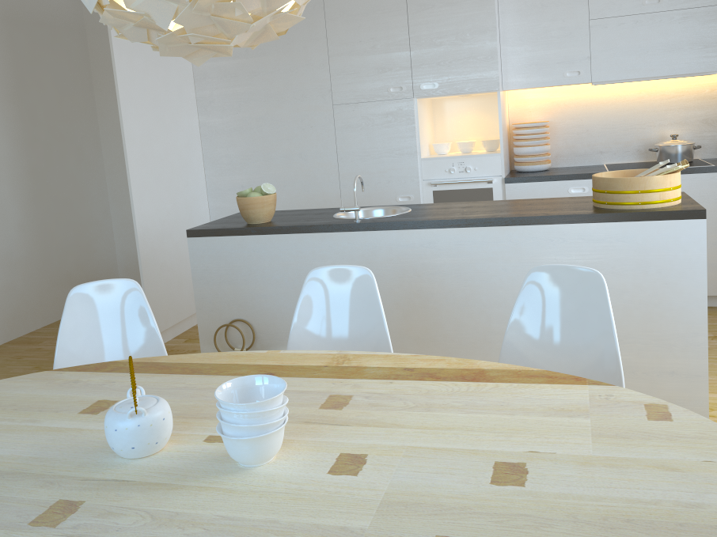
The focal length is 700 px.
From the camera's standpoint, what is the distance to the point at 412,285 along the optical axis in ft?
10.7

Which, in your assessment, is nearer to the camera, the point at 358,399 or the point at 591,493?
the point at 591,493

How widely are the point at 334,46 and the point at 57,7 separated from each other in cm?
259

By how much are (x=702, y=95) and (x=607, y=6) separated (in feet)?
3.21

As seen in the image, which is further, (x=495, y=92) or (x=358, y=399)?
(x=495, y=92)

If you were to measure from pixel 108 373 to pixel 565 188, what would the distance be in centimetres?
343

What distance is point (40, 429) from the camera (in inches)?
70.6

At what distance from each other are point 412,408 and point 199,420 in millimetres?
525

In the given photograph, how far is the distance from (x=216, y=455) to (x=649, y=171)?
2.20 meters

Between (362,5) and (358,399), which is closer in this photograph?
(358,399)

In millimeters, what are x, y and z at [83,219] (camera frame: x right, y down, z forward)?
(-2399, -431, 6139)

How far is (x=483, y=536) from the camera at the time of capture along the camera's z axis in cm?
119

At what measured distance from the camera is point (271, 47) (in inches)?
199

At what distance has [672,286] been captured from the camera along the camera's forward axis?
2.93 metres

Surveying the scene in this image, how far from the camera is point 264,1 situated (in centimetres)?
137

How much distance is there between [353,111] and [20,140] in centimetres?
263

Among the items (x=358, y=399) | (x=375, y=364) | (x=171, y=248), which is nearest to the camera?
(x=358, y=399)

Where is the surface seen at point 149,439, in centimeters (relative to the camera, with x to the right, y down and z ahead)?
(-46, 37, 156)

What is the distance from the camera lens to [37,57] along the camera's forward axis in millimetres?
5599

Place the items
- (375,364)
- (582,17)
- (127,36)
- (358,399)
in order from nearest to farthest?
(127,36)
(358,399)
(375,364)
(582,17)

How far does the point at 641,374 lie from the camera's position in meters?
3.05

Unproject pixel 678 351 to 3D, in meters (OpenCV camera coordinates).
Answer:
(1.36, 0.35, 2.99)

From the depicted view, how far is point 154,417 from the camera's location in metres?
1.57
